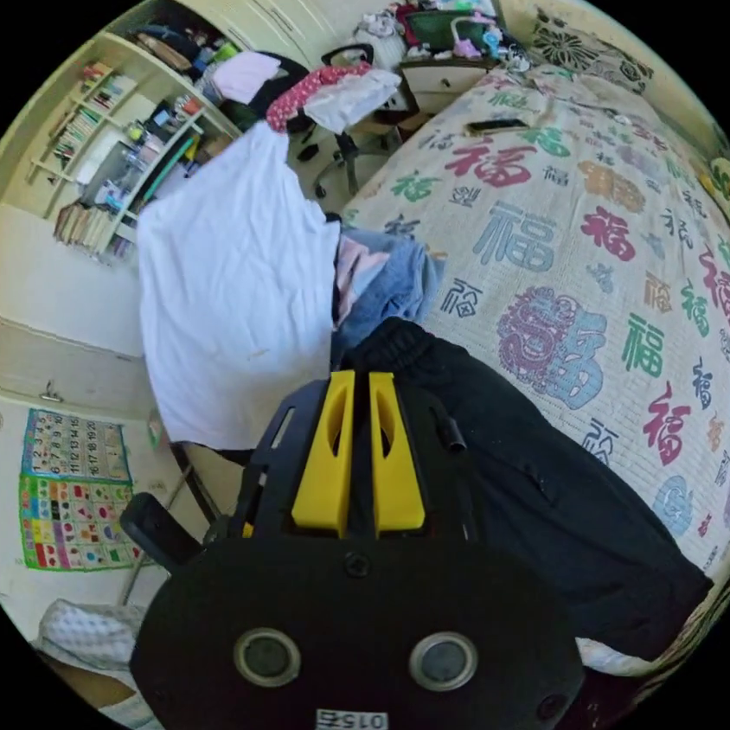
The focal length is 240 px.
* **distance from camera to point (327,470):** 2.8 inches.
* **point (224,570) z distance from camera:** 1.5 inches.
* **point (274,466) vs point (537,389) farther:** Point (537,389).
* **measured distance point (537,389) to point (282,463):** 11.0 inches.
